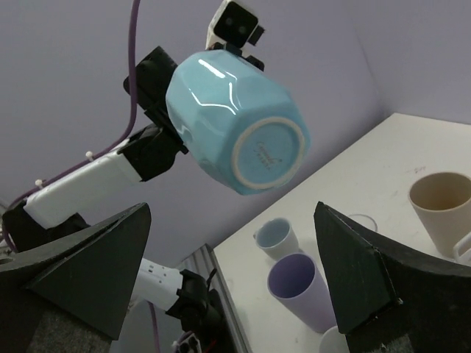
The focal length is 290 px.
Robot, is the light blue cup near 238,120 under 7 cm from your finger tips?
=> yes
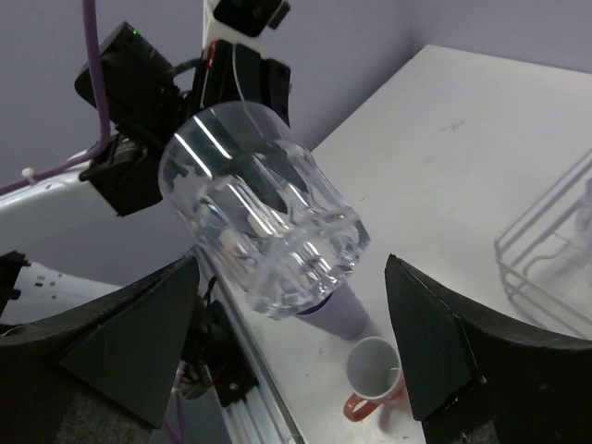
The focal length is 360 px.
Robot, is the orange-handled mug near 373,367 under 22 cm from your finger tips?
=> no
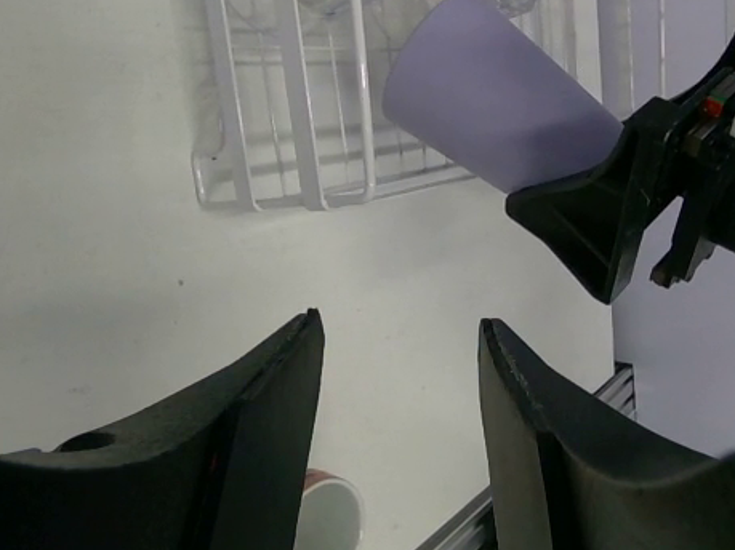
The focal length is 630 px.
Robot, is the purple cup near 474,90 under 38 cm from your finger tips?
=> yes
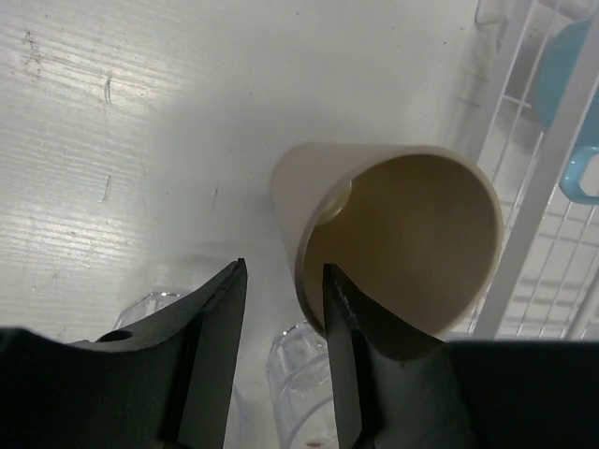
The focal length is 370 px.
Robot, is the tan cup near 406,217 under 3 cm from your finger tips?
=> no
